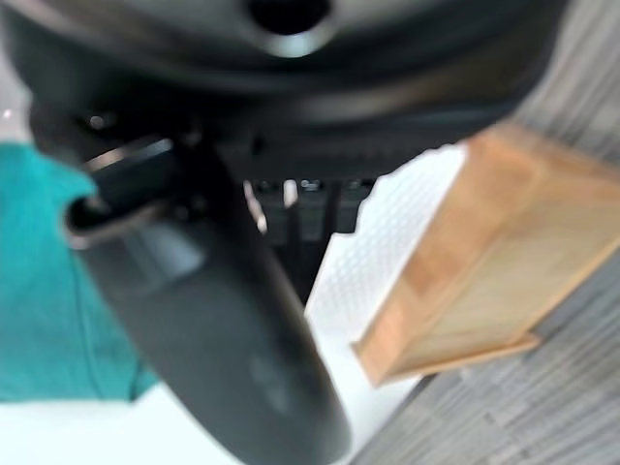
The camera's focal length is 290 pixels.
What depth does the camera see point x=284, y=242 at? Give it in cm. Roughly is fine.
It's roughly 12 cm from the lens.
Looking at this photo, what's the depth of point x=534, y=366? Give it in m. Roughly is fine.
Roughly 0.62 m from the viewpoint.
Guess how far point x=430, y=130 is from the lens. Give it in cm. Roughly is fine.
It's about 6 cm away.
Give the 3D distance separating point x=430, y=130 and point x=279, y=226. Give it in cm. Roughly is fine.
The distance is about 7 cm.
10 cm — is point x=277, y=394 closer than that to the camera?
Yes.
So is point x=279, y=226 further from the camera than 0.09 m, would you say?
Yes.
